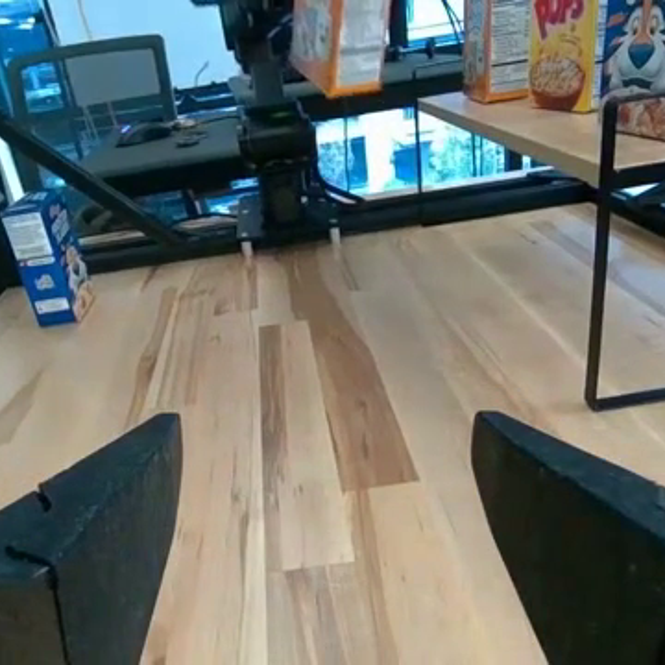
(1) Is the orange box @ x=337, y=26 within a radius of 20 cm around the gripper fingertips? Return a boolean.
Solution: False
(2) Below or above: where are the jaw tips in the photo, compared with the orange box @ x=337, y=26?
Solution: Below
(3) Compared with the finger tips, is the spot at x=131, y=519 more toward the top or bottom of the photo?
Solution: Bottom
